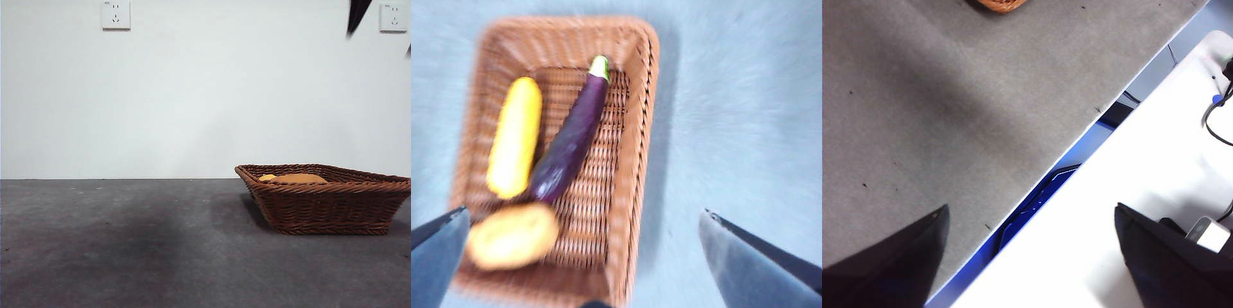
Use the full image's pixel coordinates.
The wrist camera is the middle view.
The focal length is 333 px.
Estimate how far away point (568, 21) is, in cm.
33.7
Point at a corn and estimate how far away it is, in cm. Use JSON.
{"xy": [515, 147], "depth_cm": 34.4}
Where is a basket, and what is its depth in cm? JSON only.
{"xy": [638, 123], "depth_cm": 31.1}
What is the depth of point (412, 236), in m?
0.080
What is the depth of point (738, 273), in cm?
8.5
